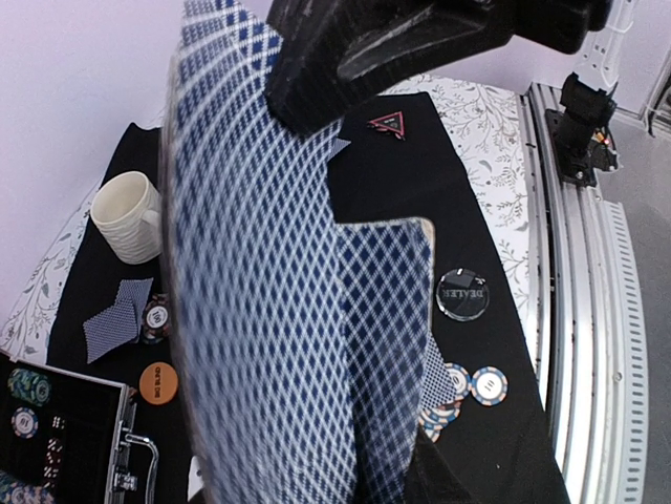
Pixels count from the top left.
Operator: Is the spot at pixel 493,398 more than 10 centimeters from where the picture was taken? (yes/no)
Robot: yes
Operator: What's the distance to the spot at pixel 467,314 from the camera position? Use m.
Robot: 0.359 meters
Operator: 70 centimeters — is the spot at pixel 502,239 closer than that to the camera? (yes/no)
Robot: yes
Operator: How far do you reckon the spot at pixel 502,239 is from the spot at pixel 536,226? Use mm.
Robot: 61 millimeters
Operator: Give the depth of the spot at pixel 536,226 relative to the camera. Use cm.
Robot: 42.3 centimeters
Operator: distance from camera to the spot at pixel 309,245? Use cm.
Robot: 7.4 centimeters
